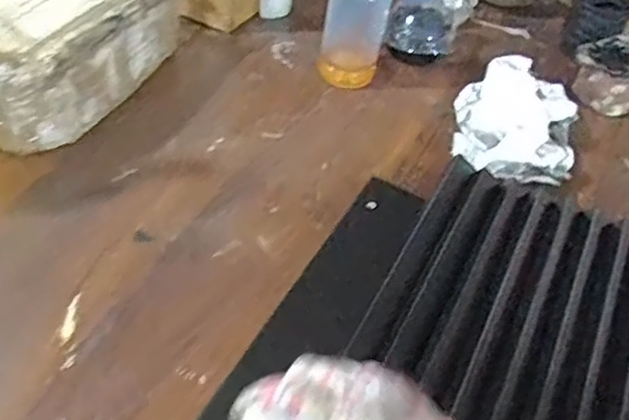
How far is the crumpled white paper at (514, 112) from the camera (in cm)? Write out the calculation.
Endpoints: (517, 54), (518, 182)
Real size ≈ 13.1 cm
Size in the image = √((518 − 517)² + (182 − 54)²) = 128 px
Focal length ≈ 640 px
Distance from the camera = focal length × real size ÷ size in the image = 640 × 13.1 ÷ 128 = 65.5 cm
